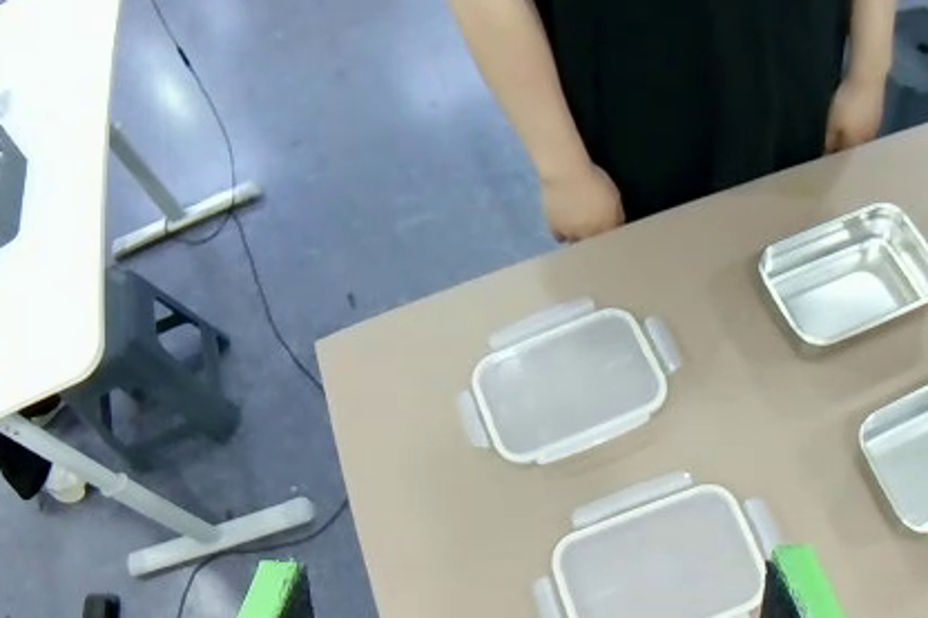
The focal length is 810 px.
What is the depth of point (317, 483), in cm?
179.8
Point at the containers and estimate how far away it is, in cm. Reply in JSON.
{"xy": [853, 273], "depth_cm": 85.3}
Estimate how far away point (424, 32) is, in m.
2.451
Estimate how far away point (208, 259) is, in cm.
214.8
